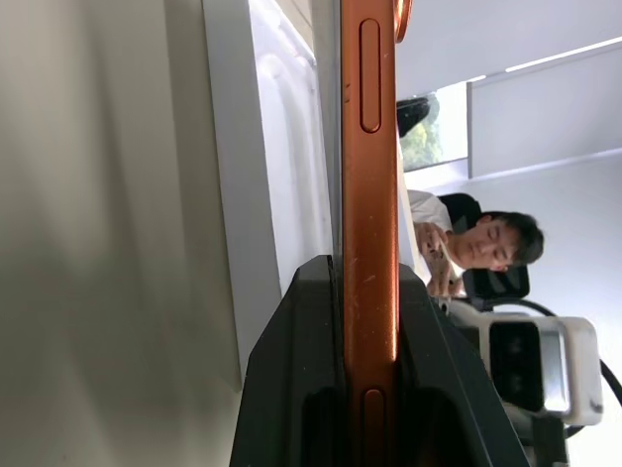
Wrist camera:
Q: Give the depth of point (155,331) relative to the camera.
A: 0.112 meters.
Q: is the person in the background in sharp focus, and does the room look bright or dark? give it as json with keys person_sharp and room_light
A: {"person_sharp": false, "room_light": "bright"}
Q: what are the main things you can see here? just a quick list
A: orange-edged device, black gripper, seated person, white machine, window
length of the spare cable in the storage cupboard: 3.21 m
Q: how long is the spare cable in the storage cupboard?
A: the spare cable is 3.21 m long.
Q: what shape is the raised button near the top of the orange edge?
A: a long, thin pill shape
